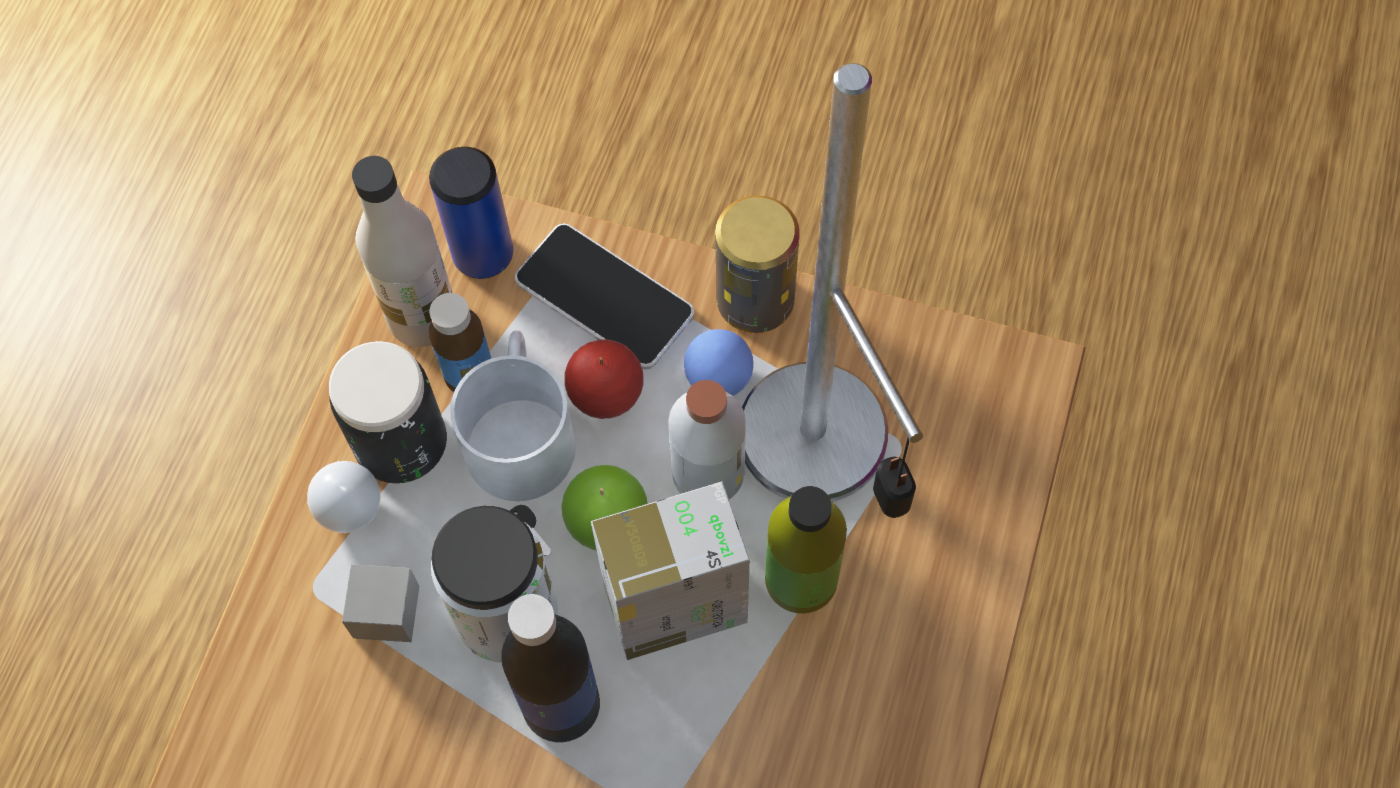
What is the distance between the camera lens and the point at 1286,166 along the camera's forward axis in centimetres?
227.1

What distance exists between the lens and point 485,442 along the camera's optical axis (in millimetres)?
1456

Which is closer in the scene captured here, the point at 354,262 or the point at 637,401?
the point at 637,401

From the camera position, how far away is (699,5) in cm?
238.3

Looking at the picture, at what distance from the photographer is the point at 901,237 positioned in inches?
88.07

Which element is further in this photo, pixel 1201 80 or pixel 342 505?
pixel 1201 80

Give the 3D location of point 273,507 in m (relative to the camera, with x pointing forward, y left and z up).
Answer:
(1.441, 0.344, -0.091)

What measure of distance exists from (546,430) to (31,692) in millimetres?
895

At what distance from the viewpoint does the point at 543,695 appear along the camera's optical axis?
1232 mm

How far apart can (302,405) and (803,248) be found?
2.111 feet

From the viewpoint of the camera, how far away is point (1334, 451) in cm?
211.3

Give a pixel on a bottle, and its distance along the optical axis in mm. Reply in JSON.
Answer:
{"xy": [456, 338], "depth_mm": 1391}

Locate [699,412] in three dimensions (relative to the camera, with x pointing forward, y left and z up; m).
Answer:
(1.307, 0.000, -0.014)

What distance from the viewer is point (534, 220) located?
5.067ft

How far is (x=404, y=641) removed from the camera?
1.392m

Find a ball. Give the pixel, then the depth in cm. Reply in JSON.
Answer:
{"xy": [719, 360], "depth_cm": 142.6}

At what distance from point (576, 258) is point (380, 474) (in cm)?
25.1

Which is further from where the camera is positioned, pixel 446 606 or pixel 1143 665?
pixel 1143 665

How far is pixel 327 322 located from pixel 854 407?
0.953m
